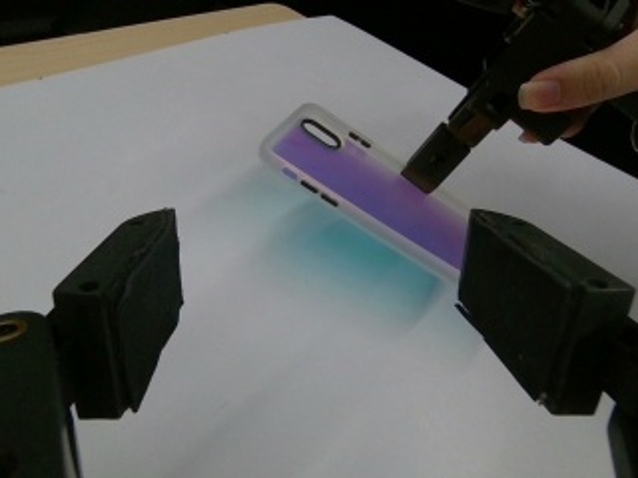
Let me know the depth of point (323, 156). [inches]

10.3 in, roughly.

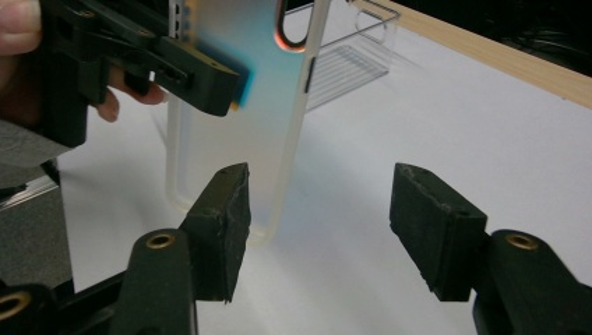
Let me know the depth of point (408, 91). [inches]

14.2 in, roughly.

